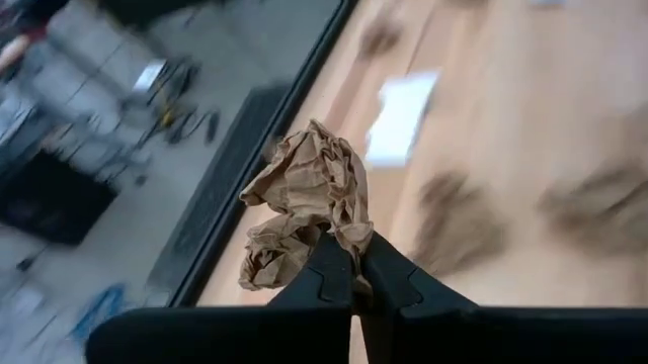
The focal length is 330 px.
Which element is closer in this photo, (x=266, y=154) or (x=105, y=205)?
(x=266, y=154)

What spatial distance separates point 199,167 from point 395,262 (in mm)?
2103

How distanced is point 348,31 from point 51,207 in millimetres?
2266

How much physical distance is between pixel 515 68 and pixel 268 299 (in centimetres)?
34.8

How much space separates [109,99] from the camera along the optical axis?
2.91 m

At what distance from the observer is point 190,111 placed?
2.52 m

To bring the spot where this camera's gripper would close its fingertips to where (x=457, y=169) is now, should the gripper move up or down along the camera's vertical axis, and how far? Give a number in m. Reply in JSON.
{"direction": "up", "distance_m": 0.034}

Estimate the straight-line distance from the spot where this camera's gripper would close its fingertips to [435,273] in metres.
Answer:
0.18

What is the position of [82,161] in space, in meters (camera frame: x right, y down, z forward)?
(-1.788, -0.179, 2.378)

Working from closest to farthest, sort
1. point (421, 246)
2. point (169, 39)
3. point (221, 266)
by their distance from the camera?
point (421, 246) < point (221, 266) < point (169, 39)

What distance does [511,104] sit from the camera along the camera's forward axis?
32.1 cm

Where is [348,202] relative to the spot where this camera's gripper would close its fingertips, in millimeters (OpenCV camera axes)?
(-3, -14, -4)

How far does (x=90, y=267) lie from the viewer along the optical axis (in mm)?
1923

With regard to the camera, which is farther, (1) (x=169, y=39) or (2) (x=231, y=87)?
(1) (x=169, y=39)

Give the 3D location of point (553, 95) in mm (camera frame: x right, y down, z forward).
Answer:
(214, -85, 307)

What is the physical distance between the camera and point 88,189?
83.43 inches

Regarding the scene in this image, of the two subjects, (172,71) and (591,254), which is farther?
(172,71)

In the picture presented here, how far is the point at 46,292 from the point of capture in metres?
1.97

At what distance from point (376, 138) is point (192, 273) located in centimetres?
25.3

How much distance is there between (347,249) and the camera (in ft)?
0.28

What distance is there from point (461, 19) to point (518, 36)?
0.287 feet

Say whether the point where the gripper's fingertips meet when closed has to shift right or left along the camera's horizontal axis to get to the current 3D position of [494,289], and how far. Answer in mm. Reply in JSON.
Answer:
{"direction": "right", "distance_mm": 113}

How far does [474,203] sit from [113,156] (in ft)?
9.12

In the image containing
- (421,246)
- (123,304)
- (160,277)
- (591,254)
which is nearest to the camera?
(591,254)

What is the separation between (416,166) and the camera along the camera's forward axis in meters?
0.33

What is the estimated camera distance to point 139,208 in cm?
206.0

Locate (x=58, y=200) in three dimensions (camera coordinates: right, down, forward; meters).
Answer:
(-1.650, 0.093, 1.993)
